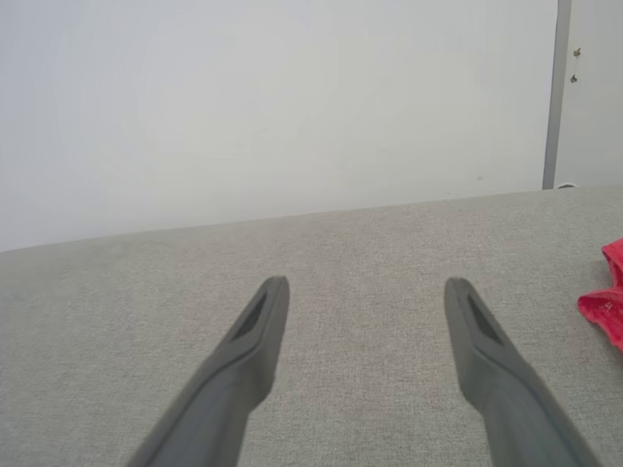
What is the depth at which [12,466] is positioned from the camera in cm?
26.8

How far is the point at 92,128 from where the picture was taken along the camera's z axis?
0.665 metres

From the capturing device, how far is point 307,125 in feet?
2.019

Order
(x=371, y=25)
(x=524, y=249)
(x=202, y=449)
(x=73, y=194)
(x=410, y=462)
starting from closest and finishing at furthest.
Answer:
1. (x=202, y=449)
2. (x=410, y=462)
3. (x=524, y=249)
4. (x=371, y=25)
5. (x=73, y=194)

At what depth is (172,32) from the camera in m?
0.574

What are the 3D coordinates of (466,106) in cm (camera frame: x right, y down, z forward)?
(23.3, -19.2, 56.4)

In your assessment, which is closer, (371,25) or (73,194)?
(371,25)

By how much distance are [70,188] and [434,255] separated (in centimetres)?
65.7

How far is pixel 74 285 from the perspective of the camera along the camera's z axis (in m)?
0.449

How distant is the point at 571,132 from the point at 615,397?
0.498 m

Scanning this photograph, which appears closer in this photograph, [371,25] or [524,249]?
[524,249]

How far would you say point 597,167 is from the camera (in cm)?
57.9

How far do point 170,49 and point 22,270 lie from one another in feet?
1.169

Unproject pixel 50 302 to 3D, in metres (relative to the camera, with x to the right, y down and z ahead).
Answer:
(-0.262, 0.070, 0.428)

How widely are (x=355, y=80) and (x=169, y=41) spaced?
274mm

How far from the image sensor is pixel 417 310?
0.287 metres

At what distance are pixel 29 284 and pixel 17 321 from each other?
0.084 metres

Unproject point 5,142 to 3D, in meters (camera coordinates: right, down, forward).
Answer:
(-0.505, -0.152, 0.696)

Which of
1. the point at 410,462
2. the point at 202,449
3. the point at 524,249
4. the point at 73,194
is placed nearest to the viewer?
the point at 202,449

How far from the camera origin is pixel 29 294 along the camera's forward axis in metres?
0.461

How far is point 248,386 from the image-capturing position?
83 millimetres

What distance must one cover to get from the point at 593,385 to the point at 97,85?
0.717 metres

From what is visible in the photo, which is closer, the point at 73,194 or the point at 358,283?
the point at 358,283
